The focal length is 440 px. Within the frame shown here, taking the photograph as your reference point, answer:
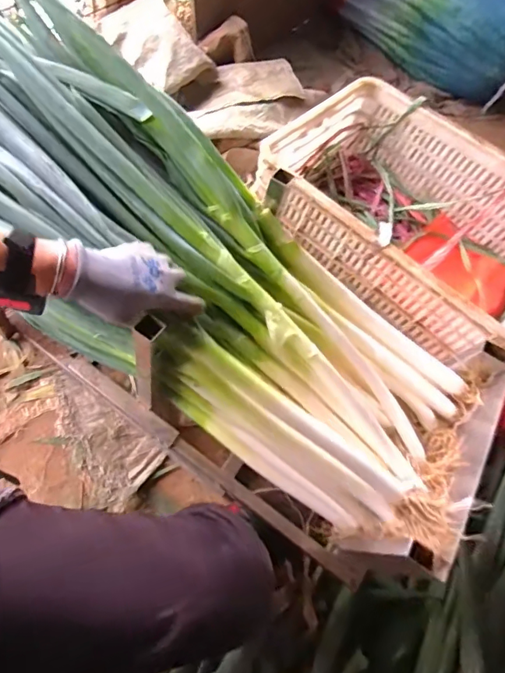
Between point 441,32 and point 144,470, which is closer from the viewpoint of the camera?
point 144,470

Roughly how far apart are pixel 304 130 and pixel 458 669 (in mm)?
862

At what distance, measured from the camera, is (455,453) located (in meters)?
0.61

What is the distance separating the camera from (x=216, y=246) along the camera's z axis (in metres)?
0.55

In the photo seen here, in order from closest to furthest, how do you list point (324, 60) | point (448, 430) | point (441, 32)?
1. point (448, 430)
2. point (441, 32)
3. point (324, 60)

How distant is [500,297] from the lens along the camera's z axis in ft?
3.02

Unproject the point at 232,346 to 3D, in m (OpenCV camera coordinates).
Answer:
(-0.032, 0.006, 0.561)

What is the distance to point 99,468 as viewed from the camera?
0.77 m

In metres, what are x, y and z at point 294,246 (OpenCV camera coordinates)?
(0.051, -0.131, 0.620)

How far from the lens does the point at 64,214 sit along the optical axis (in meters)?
0.47

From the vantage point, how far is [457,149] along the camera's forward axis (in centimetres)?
88.5

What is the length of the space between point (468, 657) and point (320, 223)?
655 millimetres

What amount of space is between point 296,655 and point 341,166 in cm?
88.0

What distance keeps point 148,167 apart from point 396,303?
1.553ft

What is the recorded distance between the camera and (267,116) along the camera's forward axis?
3.392ft

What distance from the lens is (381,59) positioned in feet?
4.50

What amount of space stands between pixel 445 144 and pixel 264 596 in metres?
0.85

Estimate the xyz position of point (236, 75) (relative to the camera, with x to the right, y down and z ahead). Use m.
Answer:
(-0.046, -0.684, 1.087)

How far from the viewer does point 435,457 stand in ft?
2.07

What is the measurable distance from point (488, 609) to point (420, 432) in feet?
1.05

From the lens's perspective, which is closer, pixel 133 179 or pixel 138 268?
pixel 138 268

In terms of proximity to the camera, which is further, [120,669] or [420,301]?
[420,301]

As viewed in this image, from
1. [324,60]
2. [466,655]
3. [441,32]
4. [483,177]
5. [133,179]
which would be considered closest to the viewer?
[133,179]
